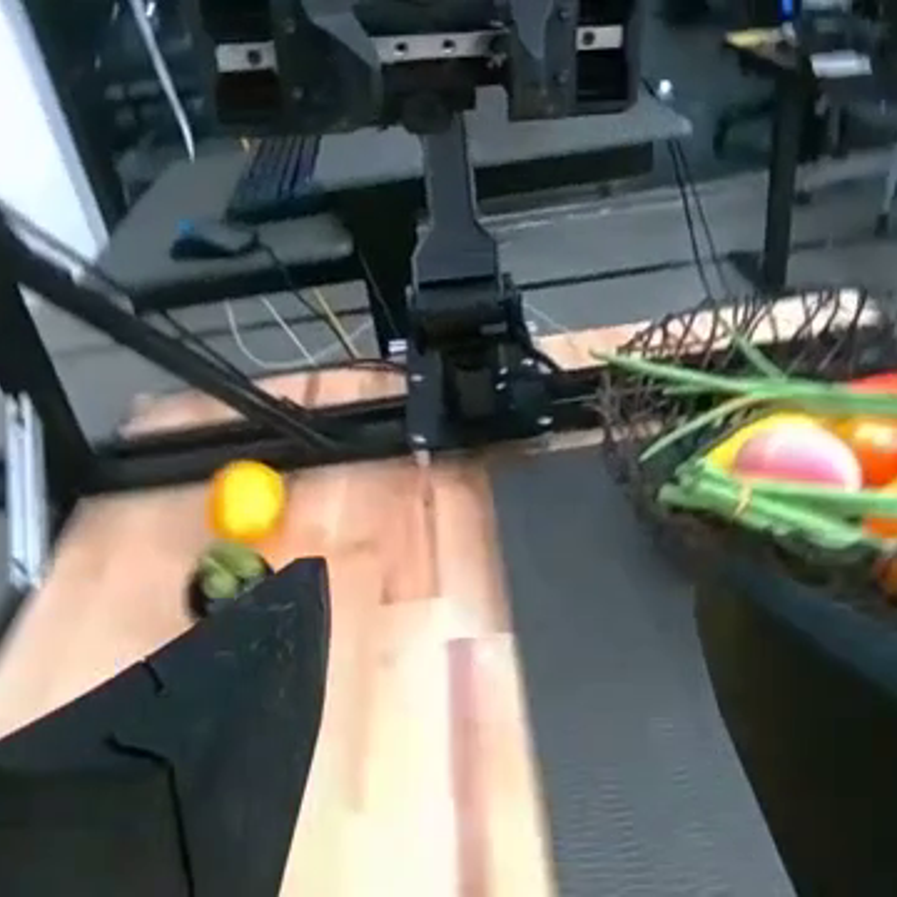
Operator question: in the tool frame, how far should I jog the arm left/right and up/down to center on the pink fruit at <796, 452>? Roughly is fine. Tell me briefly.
Go 20 centimetres to the right and 12 centimetres down.
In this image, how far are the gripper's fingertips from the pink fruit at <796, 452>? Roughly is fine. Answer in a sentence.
The straight-line distance between the gripper tips and the pink fruit at <796, 452> is 44 centimetres.
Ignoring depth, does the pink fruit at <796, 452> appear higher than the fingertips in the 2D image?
Yes.
